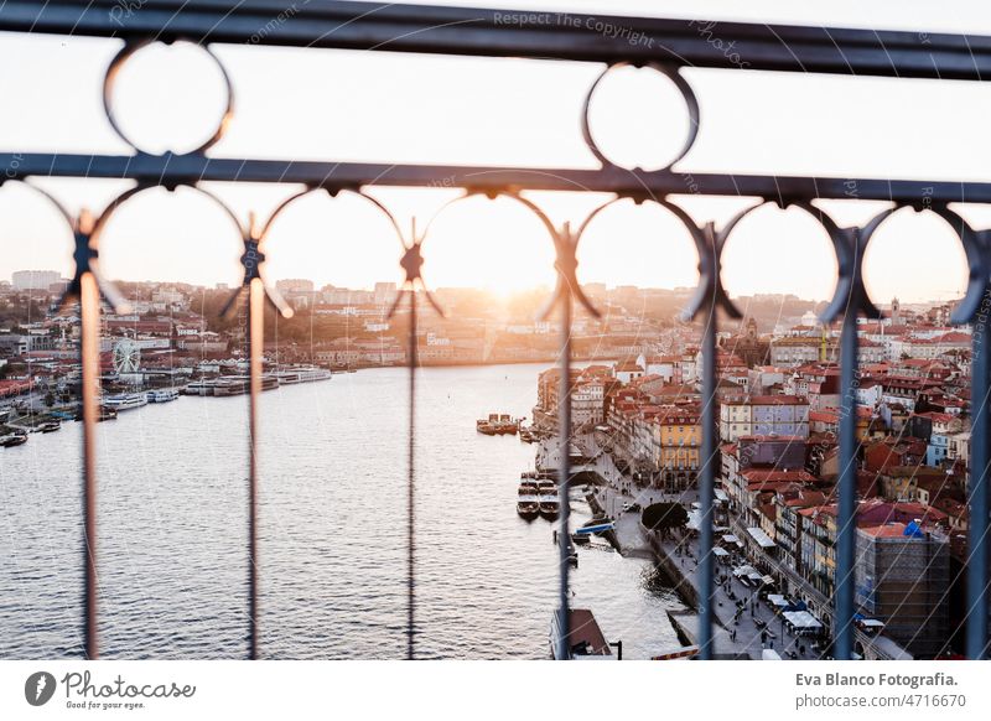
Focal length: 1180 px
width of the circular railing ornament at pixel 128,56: 10.4 cm.
